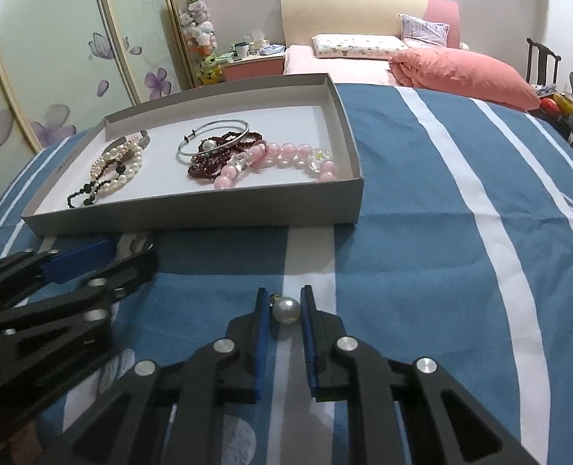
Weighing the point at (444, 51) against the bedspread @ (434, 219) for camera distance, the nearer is the bedspread @ (434, 219).
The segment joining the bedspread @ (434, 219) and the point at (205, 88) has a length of 289 mm.
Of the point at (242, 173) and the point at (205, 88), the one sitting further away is the point at (205, 88).
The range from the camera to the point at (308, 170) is 189 mm.
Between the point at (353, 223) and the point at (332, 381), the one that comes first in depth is the point at (332, 381).
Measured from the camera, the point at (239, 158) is 191 mm away.
